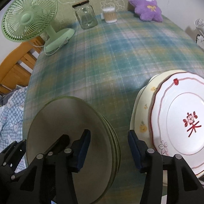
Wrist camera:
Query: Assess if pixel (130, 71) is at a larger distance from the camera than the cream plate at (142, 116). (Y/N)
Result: Y.
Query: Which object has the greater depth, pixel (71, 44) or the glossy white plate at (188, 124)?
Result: Pixel (71, 44).
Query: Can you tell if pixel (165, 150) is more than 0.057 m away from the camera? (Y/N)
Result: Y.
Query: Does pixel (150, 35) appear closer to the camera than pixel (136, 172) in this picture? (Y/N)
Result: N.
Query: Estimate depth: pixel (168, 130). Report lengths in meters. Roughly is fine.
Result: 0.12 m.
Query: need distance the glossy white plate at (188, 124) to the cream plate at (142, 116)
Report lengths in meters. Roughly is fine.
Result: 0.09 m.
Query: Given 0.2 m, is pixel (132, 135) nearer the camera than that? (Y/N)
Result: Y.
